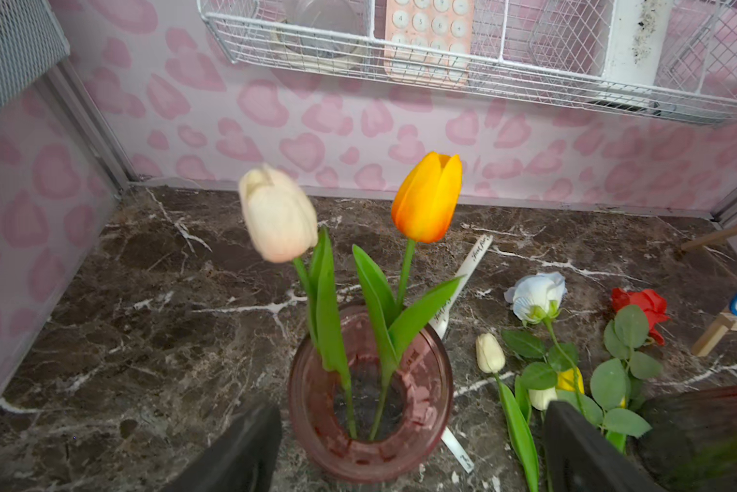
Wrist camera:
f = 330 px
<question>If paper is unrolled rightward across the image from beyond both, which of the orange-yellow tulip seen at (429, 191) or the yellow tulip seen at (565, 378) vanishes under it second?</question>
<answer>The yellow tulip</answer>
<question>Would a student be correct in claiming the camera is closer to the orange-yellow tulip seen at (429, 191) than to the yellow tulip seen at (565, 378)?</question>
<answer>Yes</answer>
<question>Is this statement false or true: the slim leaf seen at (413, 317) is not to the left of the yellow tulip seen at (565, 378)?</question>
<answer>False</answer>
<question>Judging sizes from this photo as if everything were the same distance away, would you overestimate or underestimate the size of the yellow tulip seen at (565, 378) relative to the slim leaf?</question>
<answer>Underestimate</answer>
